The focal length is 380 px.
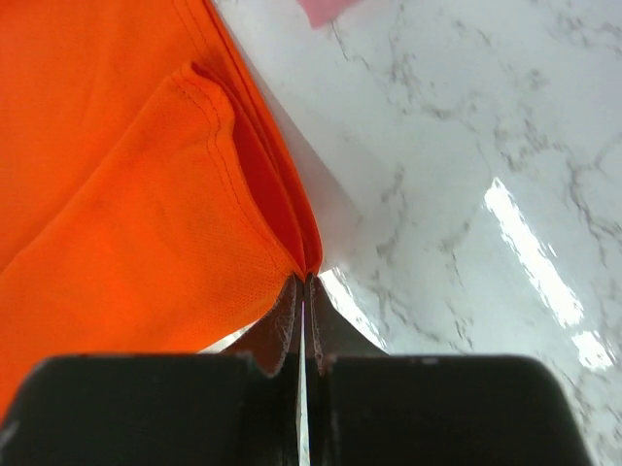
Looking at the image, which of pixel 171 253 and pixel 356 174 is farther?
pixel 171 253

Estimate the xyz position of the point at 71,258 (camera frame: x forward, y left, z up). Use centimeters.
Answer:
(22.5, 14.2, -1.5)

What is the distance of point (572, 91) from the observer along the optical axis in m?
0.135

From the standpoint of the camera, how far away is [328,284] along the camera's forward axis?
0.592 feet

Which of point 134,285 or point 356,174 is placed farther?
point 134,285

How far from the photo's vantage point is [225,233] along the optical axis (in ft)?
0.615

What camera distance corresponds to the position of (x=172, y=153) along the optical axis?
0.622 feet

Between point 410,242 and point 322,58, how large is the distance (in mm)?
87

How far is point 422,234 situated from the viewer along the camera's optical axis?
6.37 inches

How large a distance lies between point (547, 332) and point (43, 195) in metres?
0.273

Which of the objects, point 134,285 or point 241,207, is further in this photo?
point 134,285

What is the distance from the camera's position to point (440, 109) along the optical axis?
150 millimetres

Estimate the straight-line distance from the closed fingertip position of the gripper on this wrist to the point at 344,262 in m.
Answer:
0.033

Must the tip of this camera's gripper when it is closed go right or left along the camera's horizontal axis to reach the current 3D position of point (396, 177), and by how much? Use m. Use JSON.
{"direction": "right", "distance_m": 0.039}

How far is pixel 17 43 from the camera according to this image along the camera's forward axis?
208 mm

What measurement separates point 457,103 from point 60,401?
0.155 m

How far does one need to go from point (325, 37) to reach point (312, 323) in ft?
0.403

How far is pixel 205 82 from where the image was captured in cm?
17.3

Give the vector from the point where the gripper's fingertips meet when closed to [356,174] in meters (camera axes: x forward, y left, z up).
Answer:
(0.017, -0.022, 0.047)

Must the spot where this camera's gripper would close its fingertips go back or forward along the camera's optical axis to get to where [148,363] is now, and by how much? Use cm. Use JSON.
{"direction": "back", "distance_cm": 11.5}

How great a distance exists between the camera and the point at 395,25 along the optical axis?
5.89 inches

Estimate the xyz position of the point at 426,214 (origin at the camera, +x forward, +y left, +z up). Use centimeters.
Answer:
(16.0, -4.9, 0.8)

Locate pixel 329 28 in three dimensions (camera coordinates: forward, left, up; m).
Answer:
(0.158, -0.009, 0.086)

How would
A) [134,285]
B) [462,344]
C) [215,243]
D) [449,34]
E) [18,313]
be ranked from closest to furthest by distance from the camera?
1. [449,34]
2. [462,344]
3. [215,243]
4. [134,285]
5. [18,313]

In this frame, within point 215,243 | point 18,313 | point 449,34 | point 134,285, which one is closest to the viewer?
point 449,34

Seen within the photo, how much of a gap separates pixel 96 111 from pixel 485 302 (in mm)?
214

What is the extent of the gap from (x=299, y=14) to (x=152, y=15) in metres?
0.074
